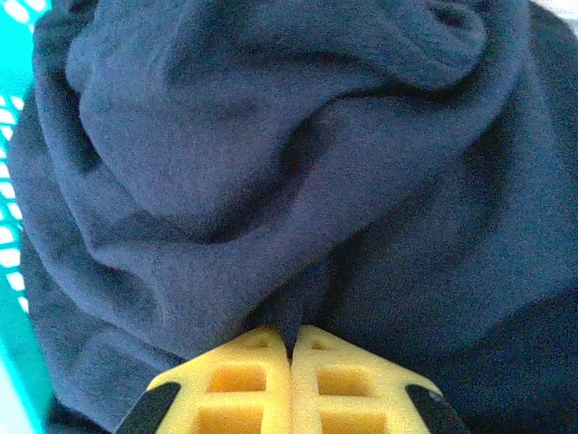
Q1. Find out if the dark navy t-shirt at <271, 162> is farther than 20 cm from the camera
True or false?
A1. false

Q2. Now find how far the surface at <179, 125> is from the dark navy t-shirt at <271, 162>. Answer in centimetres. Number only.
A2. 2.5

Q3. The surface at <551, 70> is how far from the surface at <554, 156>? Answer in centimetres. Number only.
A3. 2.6

